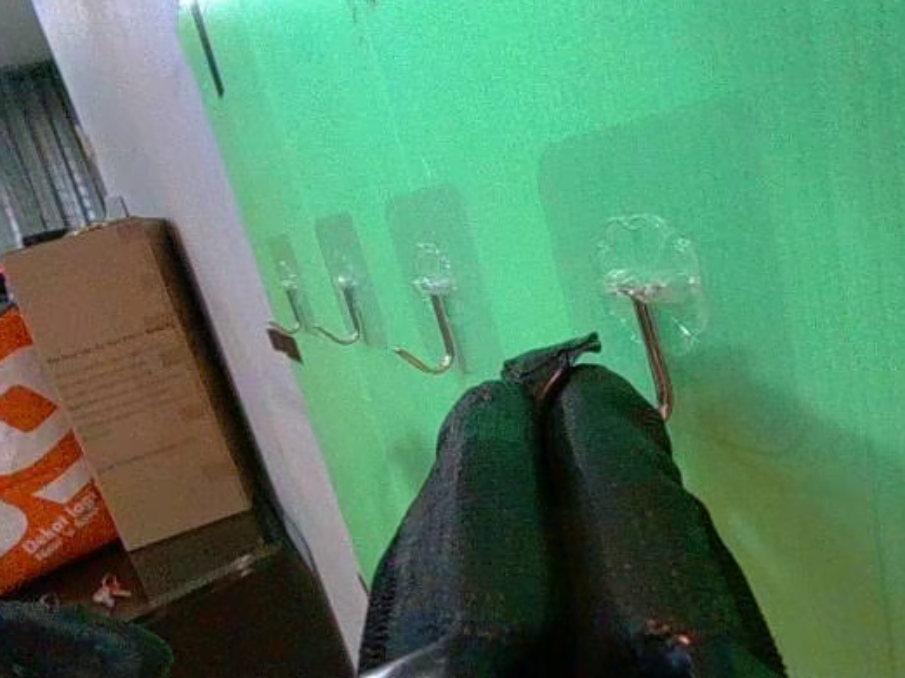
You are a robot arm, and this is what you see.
> To get the cardboard box at (120, 334) over to the hook, would it have to move closer to the camera or farther from the camera?
closer
> The cardboard box at (120, 334) stays put; if you carried the hook there, would you move it right or left across the image?
left
